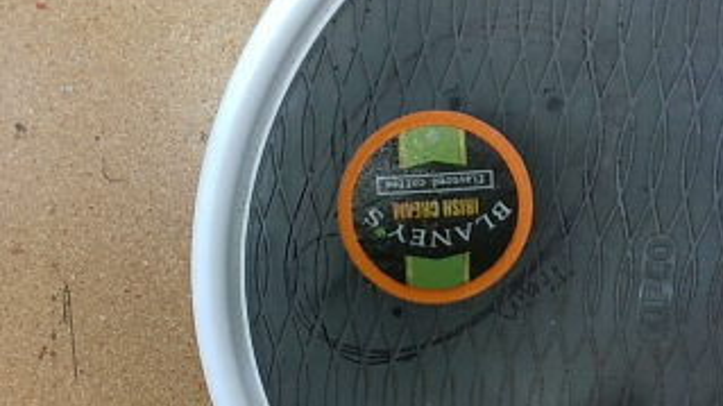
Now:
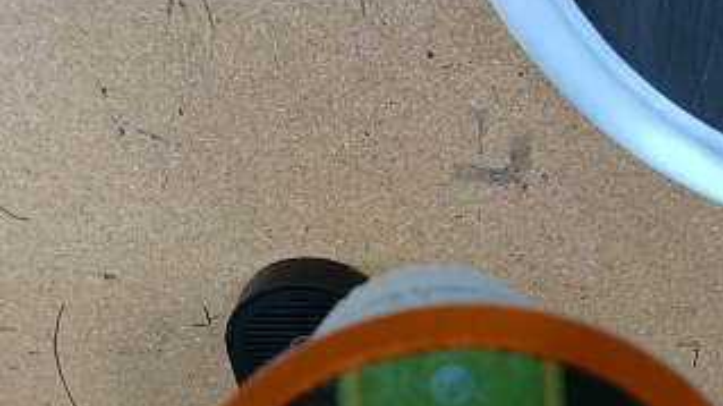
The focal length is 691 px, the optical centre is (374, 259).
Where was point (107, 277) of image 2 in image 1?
out of view
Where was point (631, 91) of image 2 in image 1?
out of view
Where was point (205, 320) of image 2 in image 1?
out of view
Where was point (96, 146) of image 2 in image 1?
out of view
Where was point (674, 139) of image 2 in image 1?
out of view
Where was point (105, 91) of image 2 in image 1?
out of view
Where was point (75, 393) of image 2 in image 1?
out of view
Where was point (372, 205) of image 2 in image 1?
out of view
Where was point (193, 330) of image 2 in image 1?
out of view
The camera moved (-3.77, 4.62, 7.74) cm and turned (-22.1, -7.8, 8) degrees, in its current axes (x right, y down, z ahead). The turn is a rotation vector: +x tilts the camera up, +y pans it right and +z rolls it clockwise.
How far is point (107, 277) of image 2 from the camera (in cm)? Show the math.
Same point in image 1: out of view, so can't triangulate
Depth by eye: about 50.0 cm
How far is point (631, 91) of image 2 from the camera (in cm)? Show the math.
Same point in image 1: out of view, so can't triangulate
Depth by eye: about 18.8 cm
